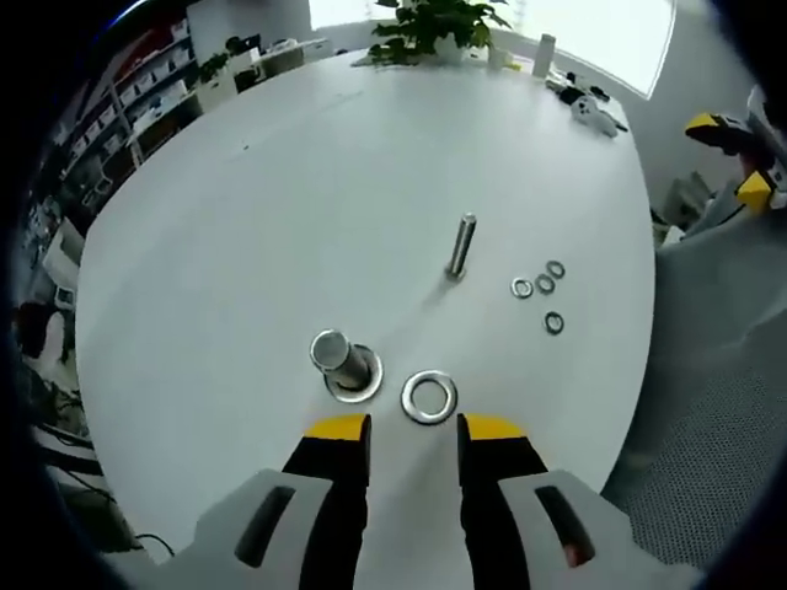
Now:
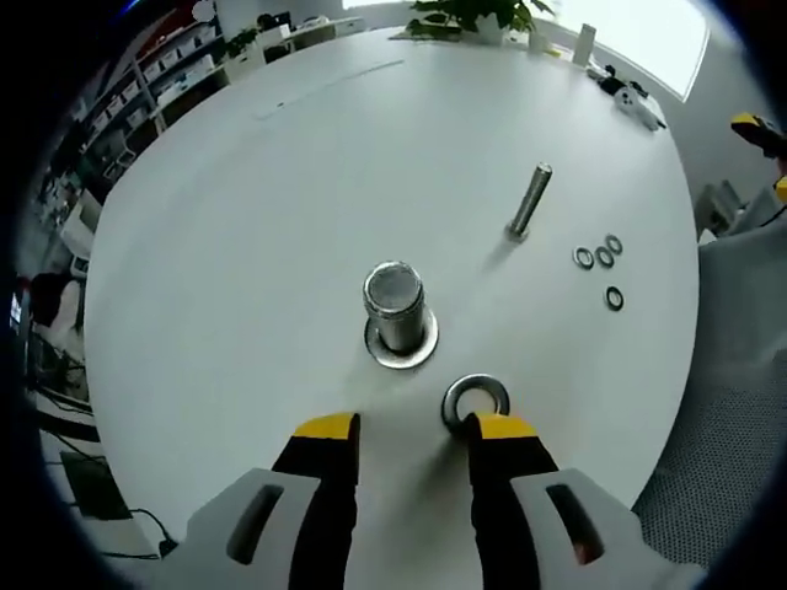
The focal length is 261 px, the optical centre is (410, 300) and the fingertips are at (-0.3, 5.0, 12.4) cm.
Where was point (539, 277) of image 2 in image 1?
[476, 312]
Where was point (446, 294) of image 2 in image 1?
[388, 336]
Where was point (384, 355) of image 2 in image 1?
[341, 393]
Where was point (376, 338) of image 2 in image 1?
[333, 380]
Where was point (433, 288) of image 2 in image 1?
[375, 332]
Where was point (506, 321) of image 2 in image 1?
[444, 355]
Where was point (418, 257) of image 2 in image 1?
[363, 302]
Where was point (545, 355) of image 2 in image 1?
[484, 382]
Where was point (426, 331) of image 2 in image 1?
[372, 370]
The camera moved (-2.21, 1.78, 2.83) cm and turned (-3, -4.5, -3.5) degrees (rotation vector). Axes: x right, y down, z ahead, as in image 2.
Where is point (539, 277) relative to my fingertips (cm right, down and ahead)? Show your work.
In image 1: (476, 312)
Lens distortion: too large to triangulate
Depth ≈ 15.7 cm
Right of the camera ≈ 8.5 cm
Down from the camera ≈ -1.5 cm
From the fingertips = (right, down, depth) − fingertips = (8.5, -1.5, 15.7) − (-0.3, 5.0, 12.4) = (8.8, -6.5, 3.3) cm
Between the fingers? no
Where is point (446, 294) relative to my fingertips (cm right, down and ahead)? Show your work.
In image 1: (388, 336)
Lens distortion: small
Without the rotation = (388, 336) rotated by (3, 4.5, 3.5) degrees = (407, 321)
Parallax in x = 407 − 446 = -39 px
Pixels from centre = 407 − 410 = -3 px
Depth = (focal length × move right − pixels from centre × move ahead) / parallax = (261 × (-2.21) − (-3) × 2.83) / (-39) = (-576.81 − (-8.49)) / (-39) = -568.32 / (-39) = 14.6 cm
Right of the camera = (x − centre x) × depth / focal length = (446 − 410) × 14.6 / 261 = 2.0 cm
Down from the camera = (y − centre y) × depth / focal length = (294 − 300) × 14.6 / 261 = -0.3 cm
From the fingertips = (right, down, depth) − fingertips = (2.0, -0.3, 14.6) − (-0.3, 5.0, 12.4) = (2.3, -5.3, 2.2) cm
Between the fingers? no
